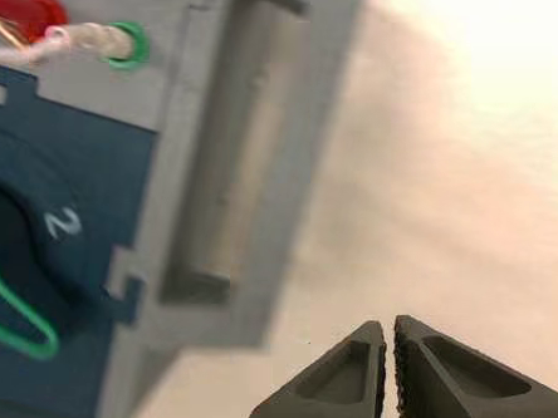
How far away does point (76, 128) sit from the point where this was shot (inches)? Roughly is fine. Seen from the camera, point (76, 128) lies at a depth of 7 inches.
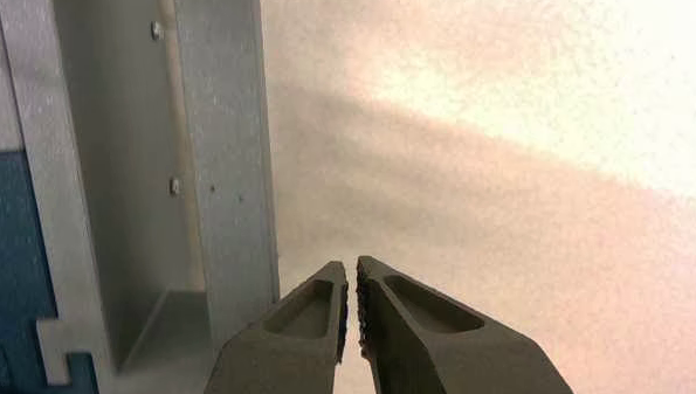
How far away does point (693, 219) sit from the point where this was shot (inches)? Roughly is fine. Seen from the camera, point (693, 219) lies at a depth of 9 inches.
